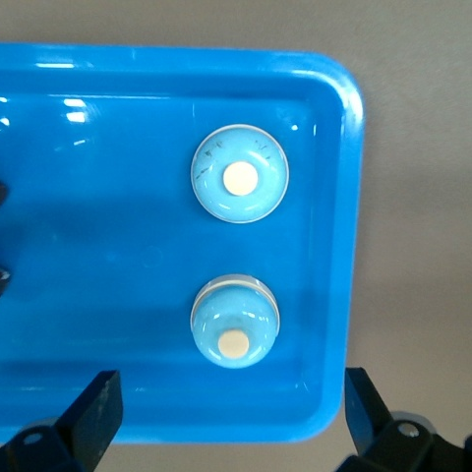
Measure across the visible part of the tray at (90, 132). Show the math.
Actual size ≈ 26.3 cm
Opposite edges: (152, 48), (152, 442)
Size in the image = 442 - 48 = 394 px
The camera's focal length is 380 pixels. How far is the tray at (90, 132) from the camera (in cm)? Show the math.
Distance from the camera = focal length × actual size / size in the image = 380 × 26.3 / 394 = 25.4 cm
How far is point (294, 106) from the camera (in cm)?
25.0
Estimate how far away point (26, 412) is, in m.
0.278
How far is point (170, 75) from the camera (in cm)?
22.1
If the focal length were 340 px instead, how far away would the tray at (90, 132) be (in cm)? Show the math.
Distance from the camera = focal length × actual size / size in the image = 340 × 26.3 / 394 = 22.7 cm
